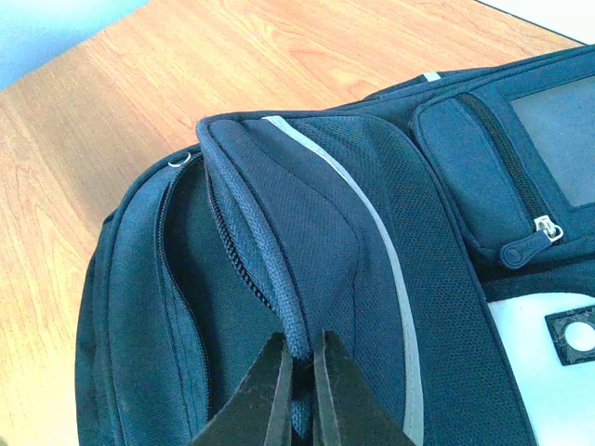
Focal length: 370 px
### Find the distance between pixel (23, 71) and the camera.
60.8 centimeters

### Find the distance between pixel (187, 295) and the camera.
18.6 centimeters

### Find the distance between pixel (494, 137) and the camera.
21.6 centimeters

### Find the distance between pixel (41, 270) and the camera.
38.7 centimeters

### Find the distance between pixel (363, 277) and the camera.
13.7 centimeters

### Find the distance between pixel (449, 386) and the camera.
16.0 centimeters

